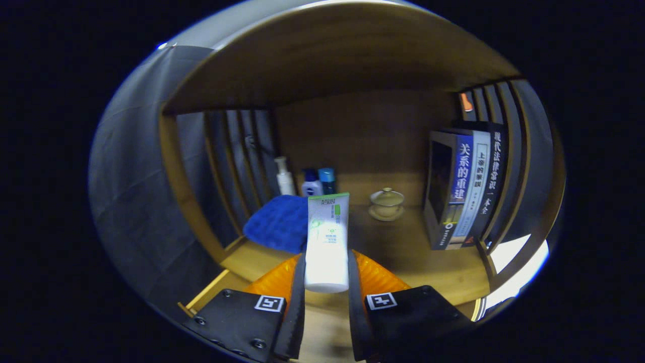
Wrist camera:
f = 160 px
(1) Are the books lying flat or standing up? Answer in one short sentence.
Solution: The books are standing upright.
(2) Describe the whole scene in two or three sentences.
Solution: A gripper with orange and black fingers holds a white and green tube in front of a wooden shelf. On the shelf are a blue cloth, a few bottles, a small lidded cup and some books with Chinese writing on their spines. Grey fabric hangs at the left of the shelf.
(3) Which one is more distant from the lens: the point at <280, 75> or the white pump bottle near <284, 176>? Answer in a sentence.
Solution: The white pump bottle near <284, 176> is more distant.
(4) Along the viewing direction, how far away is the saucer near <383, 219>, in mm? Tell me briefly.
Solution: Looks like 375 mm.
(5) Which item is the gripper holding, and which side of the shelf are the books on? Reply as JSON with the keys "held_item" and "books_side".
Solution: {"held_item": "white tube with a green end", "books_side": "right"}
